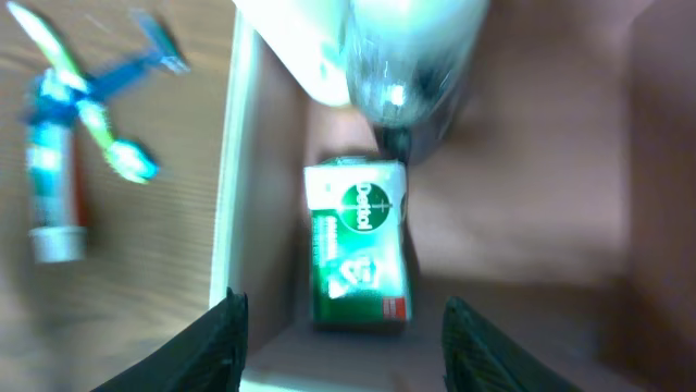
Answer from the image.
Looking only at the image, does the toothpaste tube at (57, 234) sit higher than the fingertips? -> yes
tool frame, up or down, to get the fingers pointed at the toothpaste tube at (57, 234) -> down
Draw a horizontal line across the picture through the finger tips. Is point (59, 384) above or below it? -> below
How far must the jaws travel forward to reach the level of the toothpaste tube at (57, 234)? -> about 14.1 centimetres
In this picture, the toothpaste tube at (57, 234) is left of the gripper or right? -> left
